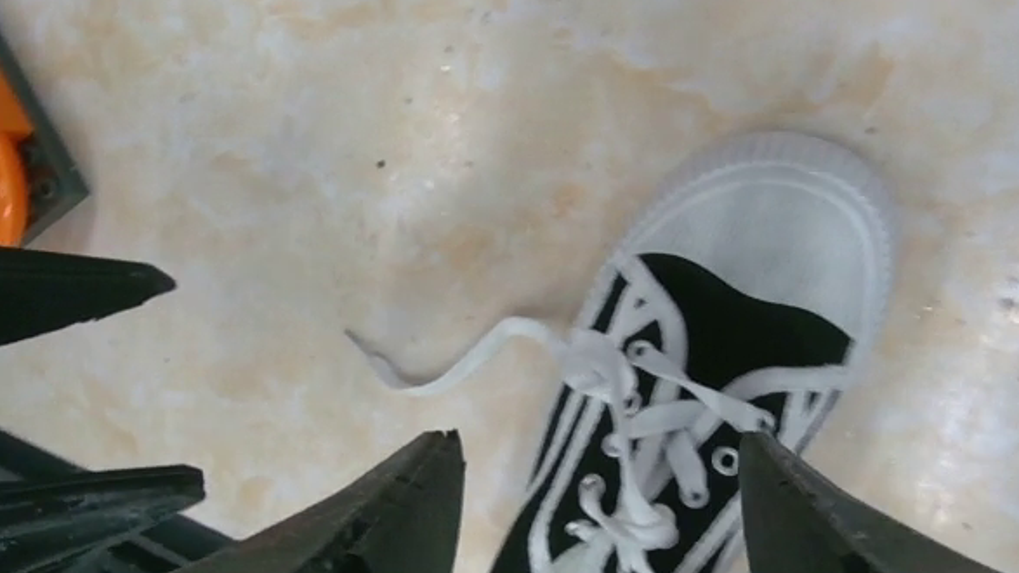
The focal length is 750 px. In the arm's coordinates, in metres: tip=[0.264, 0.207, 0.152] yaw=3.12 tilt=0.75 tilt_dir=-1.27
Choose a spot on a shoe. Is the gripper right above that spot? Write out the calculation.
Shoe: pixel (714, 344)
Going straight down, the gripper lands at: (681, 361)
Gap right in the picture ~ 0.010 m
Gap up in the picture ~ 0.005 m
Picture right, in the arm's axes = (cos(yaw), sin(yaw)) = (cos(3.12), sin(3.12)) = (-1.000, 0.022)
Picture up, in the arm's axes = (-sin(yaw), cos(yaw)) = (-0.022, -1.000)
Move = gap right * picture right + gap up * picture up = 0.010 * (-1.000, 0.022) + 0.005 * (-0.022, -1.000) = (-0.010, -0.005) m
New position = tip + move = (0.264, 0.207) + (-0.010, -0.005) = (0.254, 0.202) m
Distance to move = sqrt((-0.010)**2 + (-0.005)**2) = 0.011 m
Lined up (within 0.02 m)? 0.011 < 0.02, so yes
